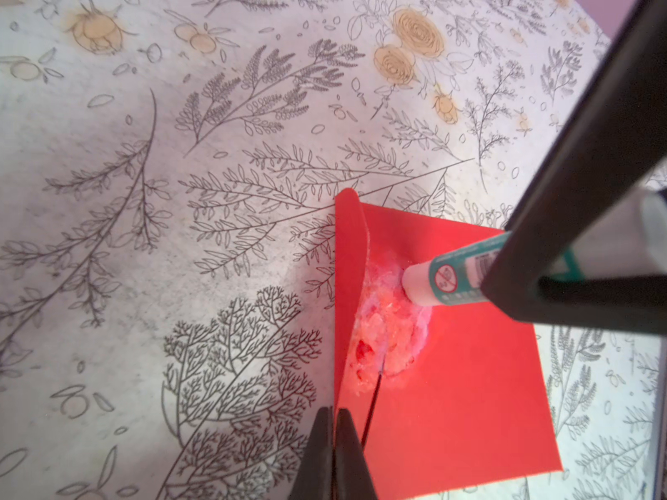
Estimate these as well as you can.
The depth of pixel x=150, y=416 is 8.3 centimeters.
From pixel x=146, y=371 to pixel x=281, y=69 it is 13.1 centimeters.
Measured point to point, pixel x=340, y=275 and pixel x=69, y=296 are 8.6 centimeters apart.
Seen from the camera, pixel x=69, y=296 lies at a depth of 8.7 centimeters.
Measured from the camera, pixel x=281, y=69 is 13.9 centimeters away.
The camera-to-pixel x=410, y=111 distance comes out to 15.9 centimeters.
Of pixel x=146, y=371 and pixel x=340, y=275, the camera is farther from pixel x=340, y=275.
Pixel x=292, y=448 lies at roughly 9.1 centimeters from the camera.
